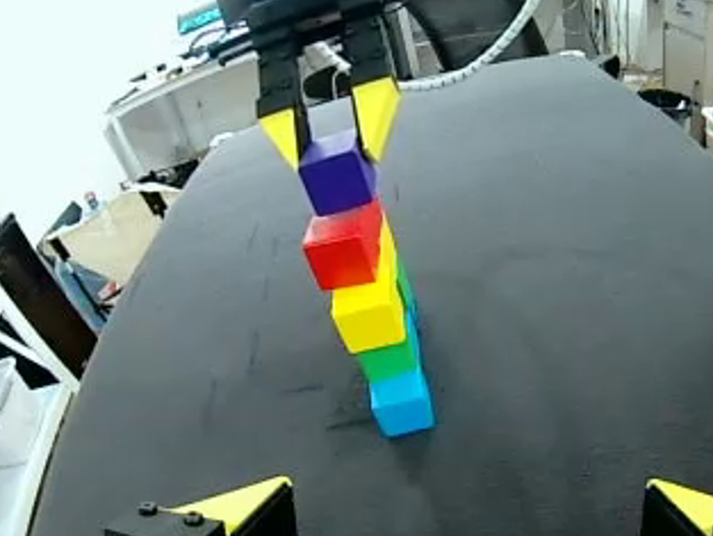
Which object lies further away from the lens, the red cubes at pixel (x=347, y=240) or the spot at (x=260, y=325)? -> the spot at (x=260, y=325)
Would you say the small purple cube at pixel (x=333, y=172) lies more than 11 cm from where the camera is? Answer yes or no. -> yes
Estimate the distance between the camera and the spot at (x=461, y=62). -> 146.6 cm
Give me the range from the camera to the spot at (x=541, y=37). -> 111.8 cm
